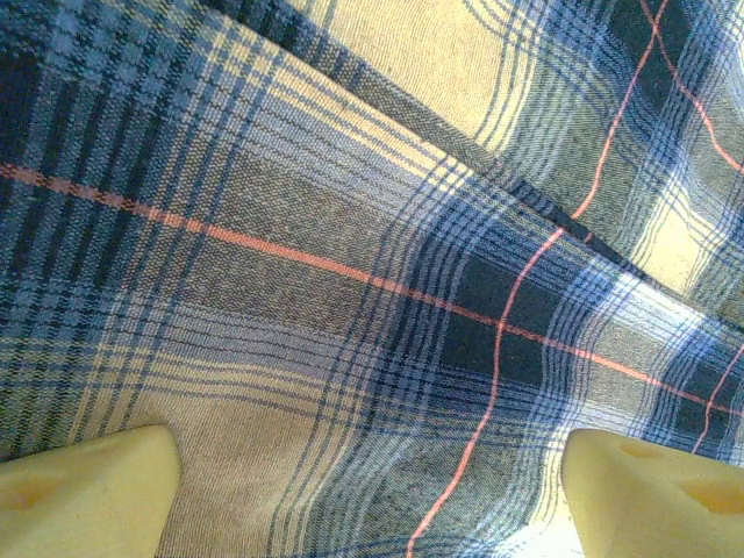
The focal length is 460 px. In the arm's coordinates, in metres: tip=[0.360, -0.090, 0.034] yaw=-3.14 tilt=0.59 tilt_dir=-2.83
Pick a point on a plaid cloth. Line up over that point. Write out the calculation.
Plaid cloth: pixel (376, 247)
Spot straight below the gripper: (333, 415)
Error right in the picture ≈ 0.012 m
Error up in the picture ≈ 0.038 m
Picture right, in the arm's axes = (cos(yaw), sin(yaw)) = (cos(-3.14), sin(-3.14)) = (-1.000, -0.002)
Picture up, in the arm's axes = (-sin(yaw), cos(yaw)) = (0.002, -1.000)
Move = error right · picture right + error up · picture up = 0.012 · (-1.000, -0.002) + 0.038 · (0.002, -1.000) = (-0.012, -0.038) m
New position = tip + move = (0.360, -0.090) + (-0.012, -0.038) = (0.348, -0.128) m
Distance to move = √((-0.012)² + (-0.038)²) = 0.040 m
Lined up to begin with (within 0.02 m)? 0.040 ≥ 0.02, so no
